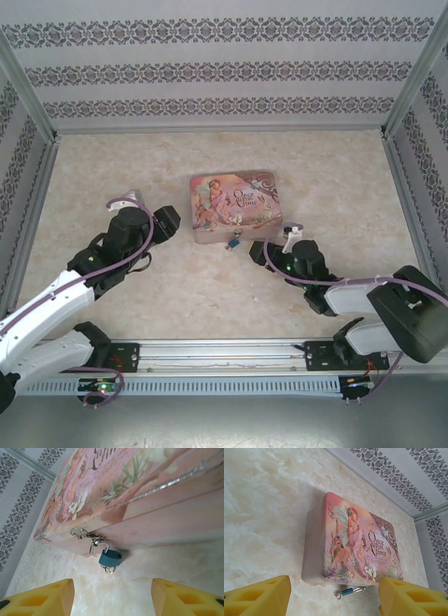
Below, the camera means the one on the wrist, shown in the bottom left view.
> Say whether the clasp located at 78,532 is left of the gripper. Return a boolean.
true
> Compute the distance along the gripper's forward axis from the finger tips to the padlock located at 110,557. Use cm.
6.4 centimetres
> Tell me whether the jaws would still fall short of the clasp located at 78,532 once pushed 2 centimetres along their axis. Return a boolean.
true
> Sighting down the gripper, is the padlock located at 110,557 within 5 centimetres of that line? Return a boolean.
true
